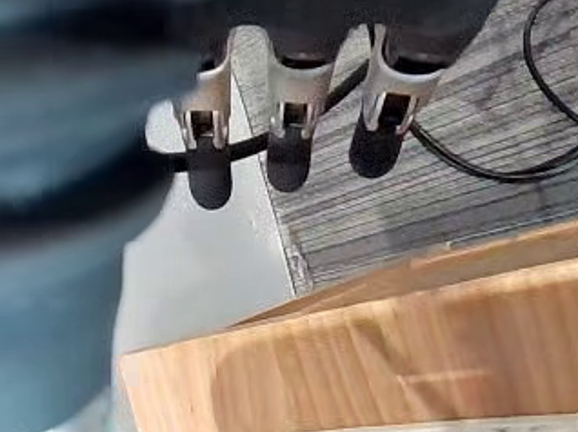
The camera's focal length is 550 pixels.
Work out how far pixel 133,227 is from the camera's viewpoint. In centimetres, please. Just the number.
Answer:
6.4
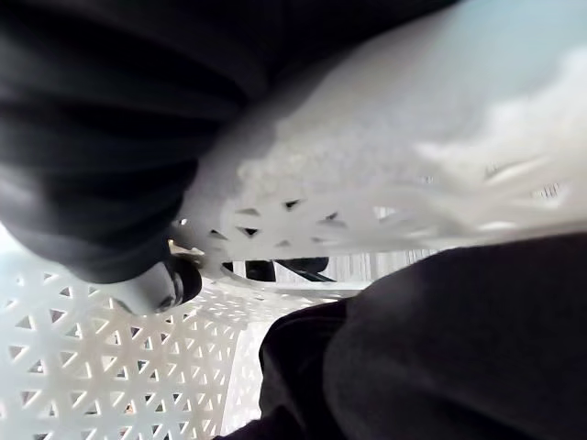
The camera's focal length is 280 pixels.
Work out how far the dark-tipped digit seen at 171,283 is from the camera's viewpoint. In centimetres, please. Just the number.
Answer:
8.8
